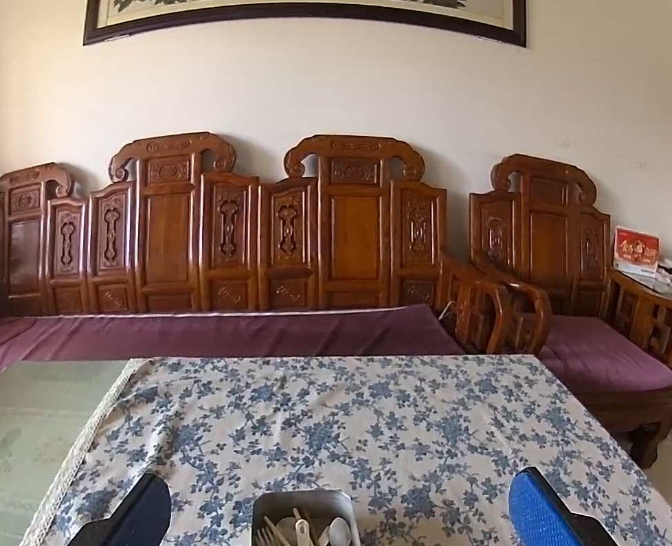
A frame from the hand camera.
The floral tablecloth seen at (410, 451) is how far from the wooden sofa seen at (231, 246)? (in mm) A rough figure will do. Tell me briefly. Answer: Roughly 1117 millimeters in a straight line.
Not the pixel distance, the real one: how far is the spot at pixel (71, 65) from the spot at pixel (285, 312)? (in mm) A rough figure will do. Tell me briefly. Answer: Around 1437 millimeters.
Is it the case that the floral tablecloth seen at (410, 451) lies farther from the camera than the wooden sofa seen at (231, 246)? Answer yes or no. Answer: no
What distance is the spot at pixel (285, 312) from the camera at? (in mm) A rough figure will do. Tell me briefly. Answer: 1506 millimeters, roughly.
